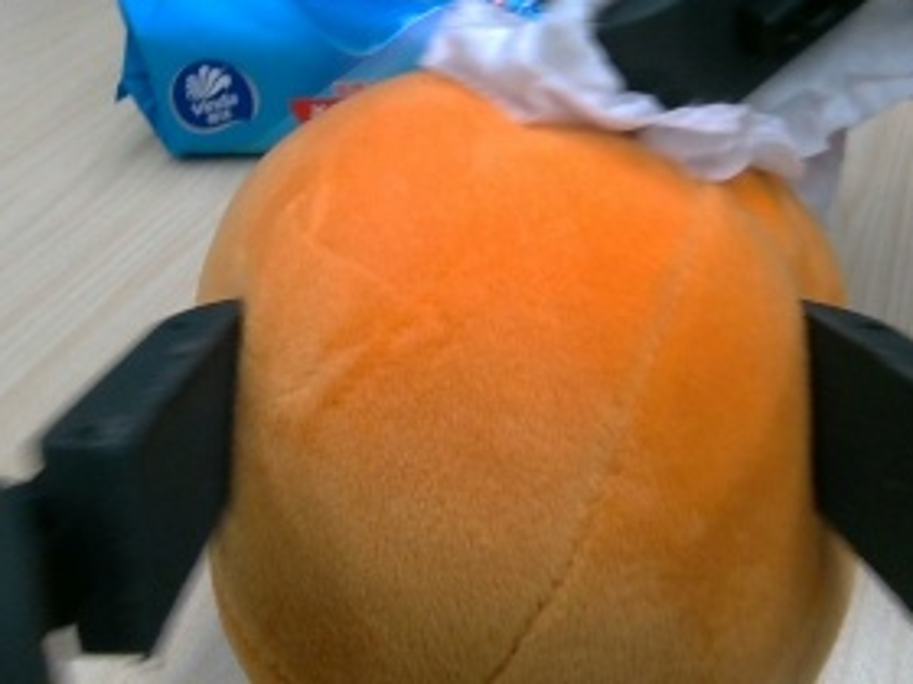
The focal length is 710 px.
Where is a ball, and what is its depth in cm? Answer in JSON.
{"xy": [510, 392], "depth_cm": 7.3}
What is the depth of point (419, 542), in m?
0.070
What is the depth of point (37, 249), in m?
0.267
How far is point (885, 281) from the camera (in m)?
0.223
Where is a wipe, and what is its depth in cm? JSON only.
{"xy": [575, 76], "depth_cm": 9.6}
